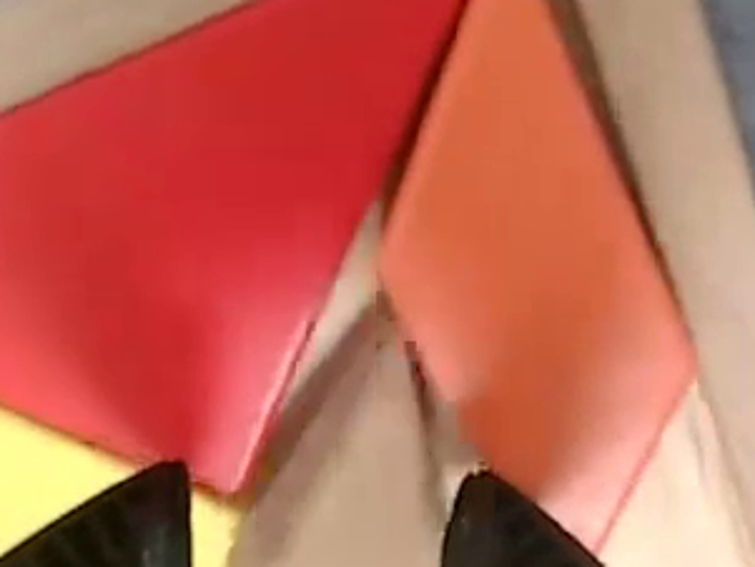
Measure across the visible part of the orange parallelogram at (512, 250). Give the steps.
True size: about 2.5 cm
Endpoints: (392, 300), (633, 200)
Apparent size = sqrt((633 - 392)^2 + (300 - 200)^2) = 261 px
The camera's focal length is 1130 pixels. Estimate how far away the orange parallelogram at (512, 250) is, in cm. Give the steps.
Depth = focal length * true size / apparent size = 1130 * 2.5 / 261 = 10.8 cm
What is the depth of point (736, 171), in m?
0.107
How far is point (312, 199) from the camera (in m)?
0.112
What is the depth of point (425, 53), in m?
0.105
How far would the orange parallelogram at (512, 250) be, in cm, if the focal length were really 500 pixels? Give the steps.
Depth = focal length * true size / apparent size = 500 * 2.5 / 261 = 4.8 cm
